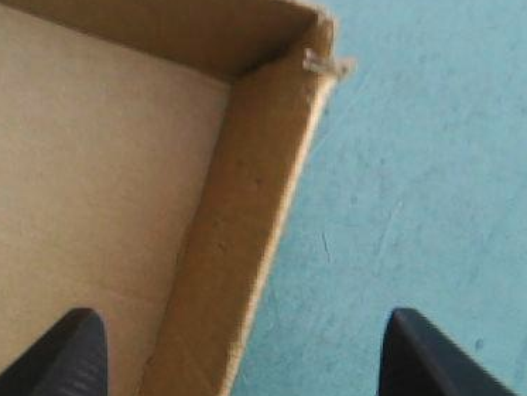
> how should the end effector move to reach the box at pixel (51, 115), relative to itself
left: 71 mm / up: 1 mm / forward: 153 mm
